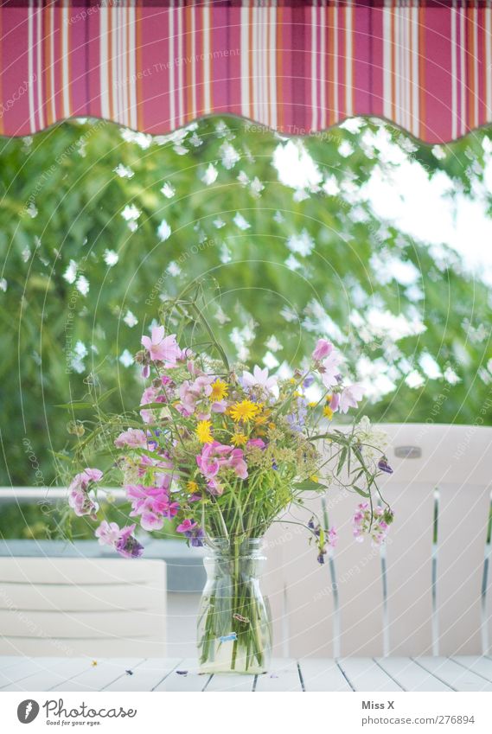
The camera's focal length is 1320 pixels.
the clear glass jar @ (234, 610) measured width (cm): 7.8
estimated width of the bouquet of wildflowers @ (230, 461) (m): 0.348
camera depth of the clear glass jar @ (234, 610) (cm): 147.9
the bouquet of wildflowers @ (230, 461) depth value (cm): 140.0
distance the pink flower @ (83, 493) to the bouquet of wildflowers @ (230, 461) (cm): 16.7
